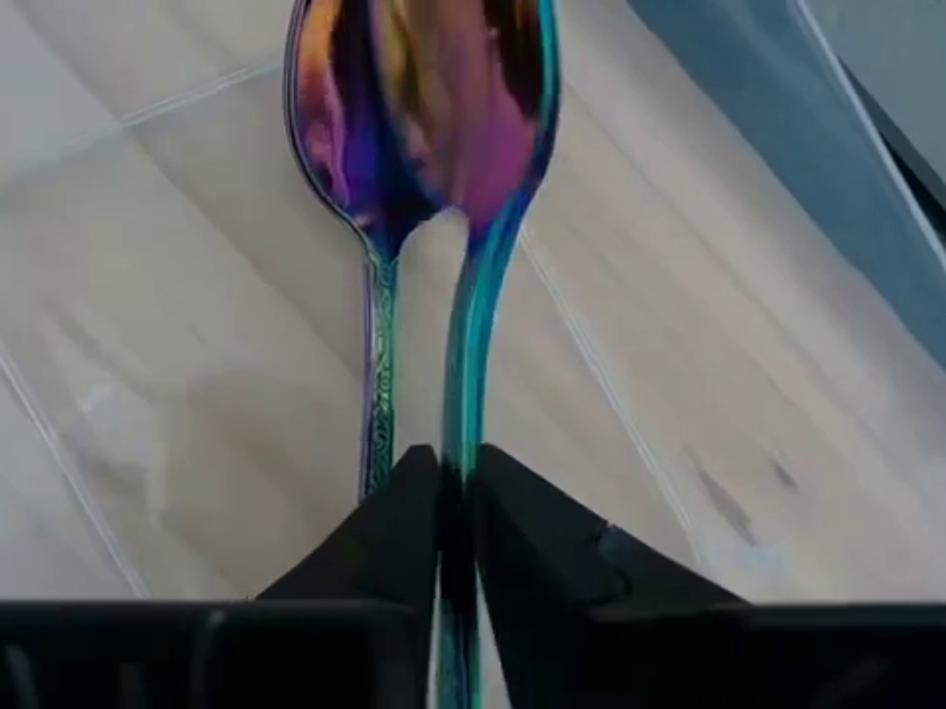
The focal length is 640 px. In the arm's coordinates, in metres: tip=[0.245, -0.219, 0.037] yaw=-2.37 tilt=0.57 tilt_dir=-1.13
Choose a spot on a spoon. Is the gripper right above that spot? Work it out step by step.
Spoon: at (341, 140)
Where the gripper would land: (405, 468)
Error right in the picture ≈ -0.023 m
Error up in the picture ≈ 0.058 m
Picture right, in the arm's axes = (cos(yaw), sin(yaw)) = (cos(-2.37), sin(-2.37)) = (-0.717, -0.697)
Picture up, in the arm's axes = (-sin(yaw), cos(yaw)) = (0.697, -0.717)
Move = error right * picture right + error up * picture up = -0.023 * (-0.717, -0.697) + 0.058 * (0.697, -0.717) = (0.057, -0.026) m
Target = tip + move = (0.245, -0.219) + (0.057, -0.026) = (0.302, -0.245) m
Length of the move = sqrt(0.057^2 + (-0.026)^2) = 0.063 m
Lined up (within 0.02 m)? 0.063 >= 0.02, so no
